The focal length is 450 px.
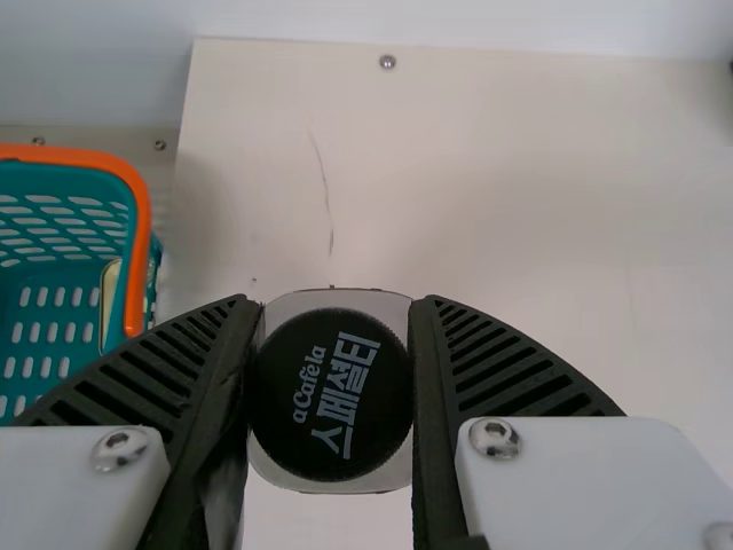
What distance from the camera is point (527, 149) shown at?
37.4 centimetres

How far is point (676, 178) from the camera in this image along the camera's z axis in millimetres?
375

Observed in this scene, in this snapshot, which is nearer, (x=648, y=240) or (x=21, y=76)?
(x=648, y=240)

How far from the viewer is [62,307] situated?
0.46 m

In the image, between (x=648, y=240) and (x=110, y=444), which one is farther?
(x=648, y=240)

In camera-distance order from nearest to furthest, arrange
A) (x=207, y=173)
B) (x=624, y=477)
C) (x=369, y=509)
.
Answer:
(x=624, y=477), (x=369, y=509), (x=207, y=173)

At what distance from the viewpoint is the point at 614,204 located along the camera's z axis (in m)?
0.36

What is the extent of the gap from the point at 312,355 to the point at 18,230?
41.8 centimetres

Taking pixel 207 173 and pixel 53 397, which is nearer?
pixel 53 397

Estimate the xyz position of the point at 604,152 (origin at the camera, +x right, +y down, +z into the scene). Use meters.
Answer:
(0.202, -0.098, 0.377)

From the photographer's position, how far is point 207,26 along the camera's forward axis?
37.3 centimetres

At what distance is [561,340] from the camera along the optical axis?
1.088ft

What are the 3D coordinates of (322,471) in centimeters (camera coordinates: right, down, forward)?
(-0.9, 4.3, 9.5)

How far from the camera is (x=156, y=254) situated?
0.33 m

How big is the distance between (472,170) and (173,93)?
0.31 meters

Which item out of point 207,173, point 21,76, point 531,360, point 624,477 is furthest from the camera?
point 21,76

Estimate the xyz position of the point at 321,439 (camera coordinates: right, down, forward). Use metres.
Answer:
(-0.010, 0.037, 0.096)

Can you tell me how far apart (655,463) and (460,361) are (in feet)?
0.13

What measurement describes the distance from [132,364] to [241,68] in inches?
13.77

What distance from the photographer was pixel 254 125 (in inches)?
14.41

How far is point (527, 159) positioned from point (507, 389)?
32.6 centimetres

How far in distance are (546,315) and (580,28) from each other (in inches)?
9.68

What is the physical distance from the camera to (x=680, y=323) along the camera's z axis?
1.117 feet
